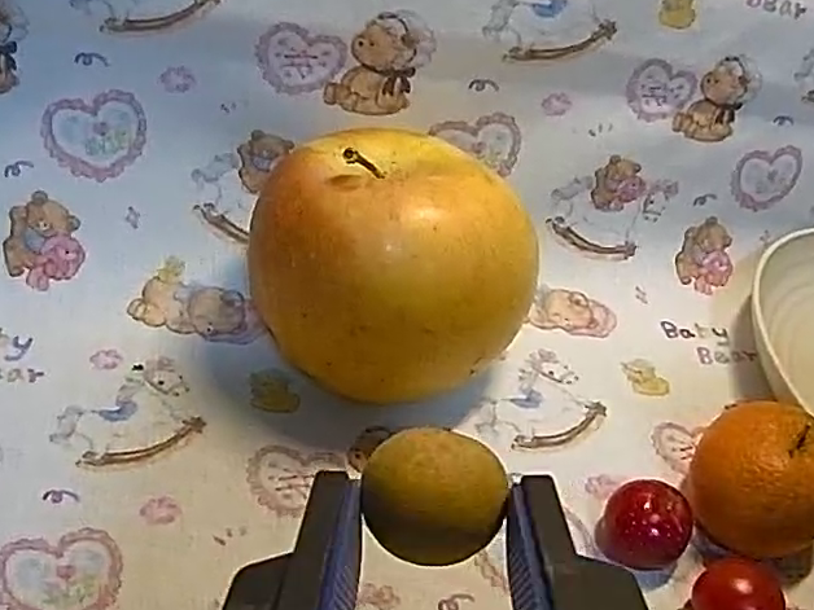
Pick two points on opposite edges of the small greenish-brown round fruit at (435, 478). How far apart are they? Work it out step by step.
Actual span ≈ 2.3 cm
Edges: (435, 426), (435, 566)
Span in the image = 566 − 426 = 140 px
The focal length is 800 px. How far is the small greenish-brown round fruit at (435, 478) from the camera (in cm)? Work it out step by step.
Distance = focal length × actual span ÷ span in the image = 800 × 2.3 ÷ 140 = 13.1 cm
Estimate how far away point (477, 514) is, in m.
0.121
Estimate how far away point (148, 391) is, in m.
0.239
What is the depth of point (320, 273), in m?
0.207
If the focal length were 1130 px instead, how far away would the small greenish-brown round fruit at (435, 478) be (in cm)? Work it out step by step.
Distance = focal length × actual span ÷ span in the image = 1130 × 2.3 ÷ 140 = 18.6 cm
